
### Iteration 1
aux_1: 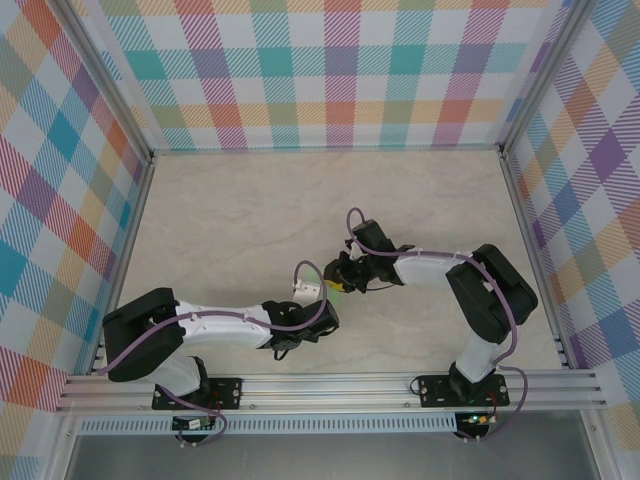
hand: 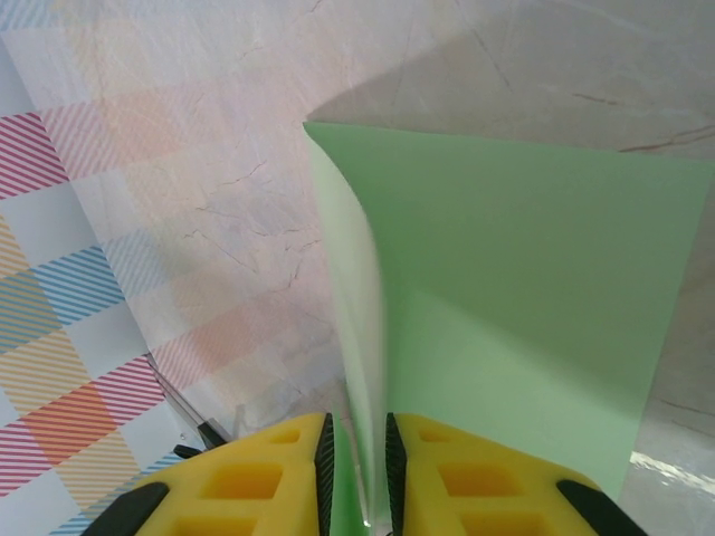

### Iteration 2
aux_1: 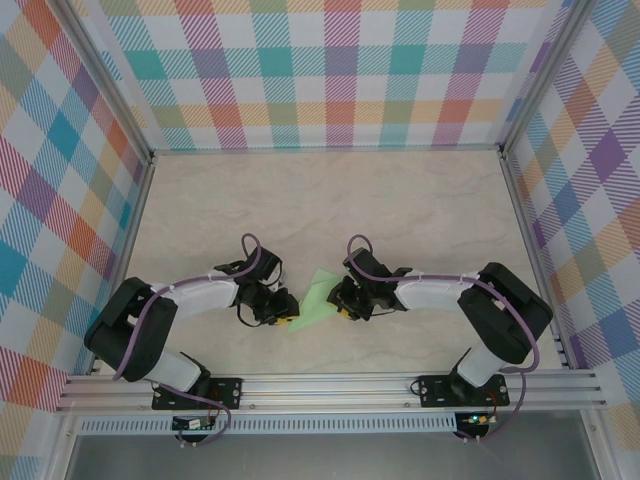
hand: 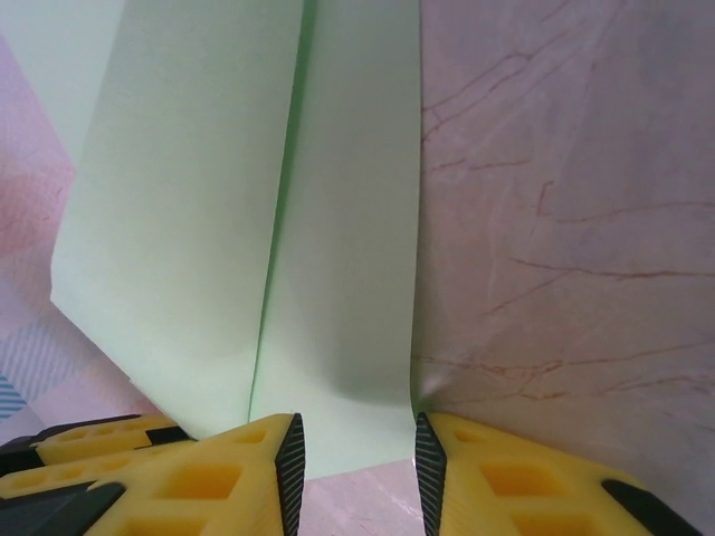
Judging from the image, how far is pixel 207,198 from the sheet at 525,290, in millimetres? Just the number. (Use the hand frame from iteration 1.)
163
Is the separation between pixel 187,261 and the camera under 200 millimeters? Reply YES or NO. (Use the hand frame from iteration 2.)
YES
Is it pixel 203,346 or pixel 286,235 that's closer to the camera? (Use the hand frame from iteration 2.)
pixel 286,235
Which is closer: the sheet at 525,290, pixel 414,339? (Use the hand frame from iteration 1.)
sheet at 525,290
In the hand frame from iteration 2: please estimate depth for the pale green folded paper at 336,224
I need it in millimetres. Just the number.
81
